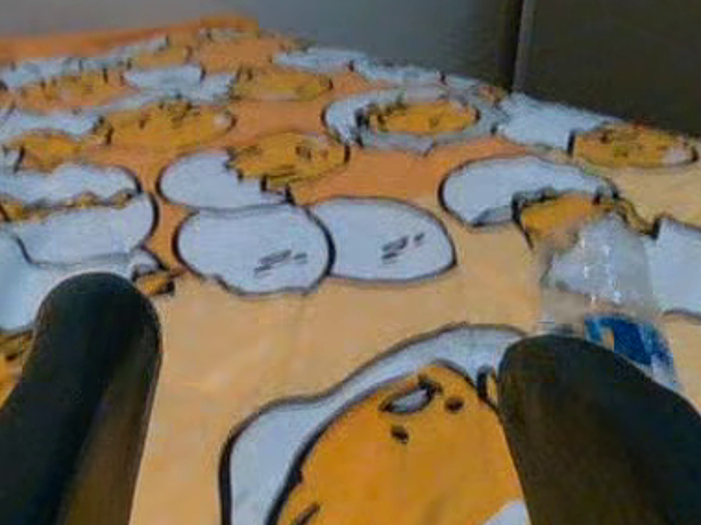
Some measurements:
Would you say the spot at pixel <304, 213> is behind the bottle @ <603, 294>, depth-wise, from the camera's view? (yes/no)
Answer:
yes
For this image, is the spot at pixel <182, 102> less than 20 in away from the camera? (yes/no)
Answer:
no
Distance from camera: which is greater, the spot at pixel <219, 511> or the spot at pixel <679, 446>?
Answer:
the spot at pixel <219, 511>
